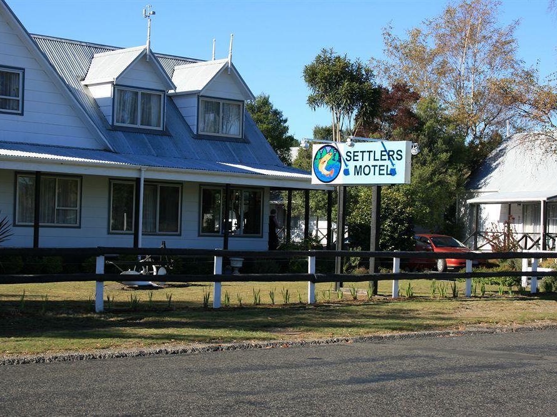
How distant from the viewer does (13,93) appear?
22.4 meters

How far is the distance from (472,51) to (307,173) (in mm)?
26975

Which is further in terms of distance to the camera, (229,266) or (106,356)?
(229,266)

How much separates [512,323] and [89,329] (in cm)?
776

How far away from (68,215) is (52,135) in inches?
101

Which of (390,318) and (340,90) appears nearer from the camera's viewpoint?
(390,318)

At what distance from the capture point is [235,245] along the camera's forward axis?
27421 millimetres

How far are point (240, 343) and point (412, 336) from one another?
3.07m

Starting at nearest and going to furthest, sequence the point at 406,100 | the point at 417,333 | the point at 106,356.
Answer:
the point at 106,356 → the point at 417,333 → the point at 406,100

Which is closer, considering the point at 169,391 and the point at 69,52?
the point at 169,391

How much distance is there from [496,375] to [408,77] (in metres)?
46.8

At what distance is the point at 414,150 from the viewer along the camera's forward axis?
55.9 feet

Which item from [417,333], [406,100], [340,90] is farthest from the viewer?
[406,100]

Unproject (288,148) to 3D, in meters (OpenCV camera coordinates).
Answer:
(0.86, -5.16, 65.00)

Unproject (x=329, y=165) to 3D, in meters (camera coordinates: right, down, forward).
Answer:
(1.24, -1.06, 18.63)

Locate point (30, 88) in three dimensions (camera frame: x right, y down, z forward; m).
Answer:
(-7.38, -3.58, 22.61)

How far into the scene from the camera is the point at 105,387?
25.3 feet

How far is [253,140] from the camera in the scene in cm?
2962

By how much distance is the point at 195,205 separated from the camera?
1053 inches

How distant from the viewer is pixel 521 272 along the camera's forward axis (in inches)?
727

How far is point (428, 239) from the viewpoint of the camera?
3142 cm

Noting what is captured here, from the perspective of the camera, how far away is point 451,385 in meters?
8.27

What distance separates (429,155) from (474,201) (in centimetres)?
413
